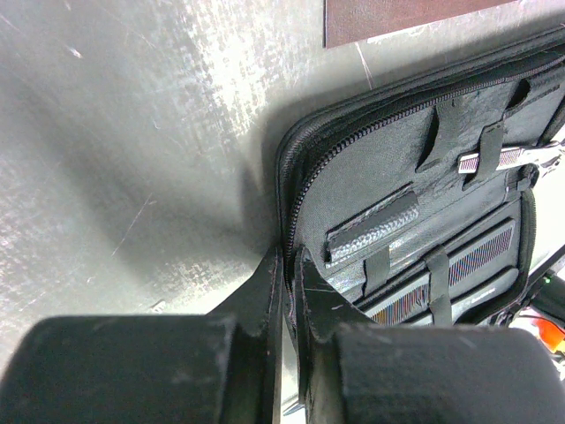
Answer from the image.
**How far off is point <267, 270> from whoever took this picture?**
About 114 millimetres

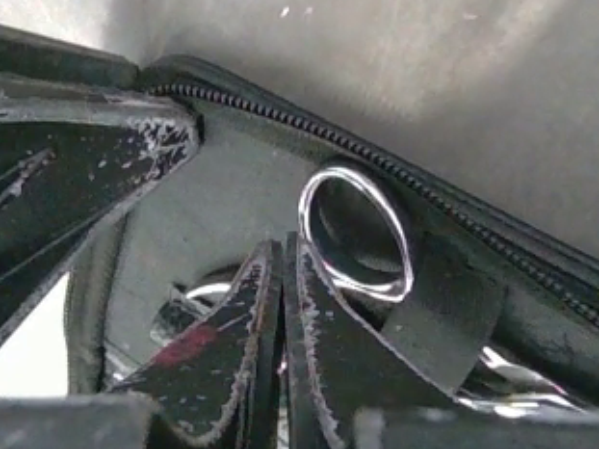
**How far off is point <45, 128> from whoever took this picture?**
About 132 millimetres

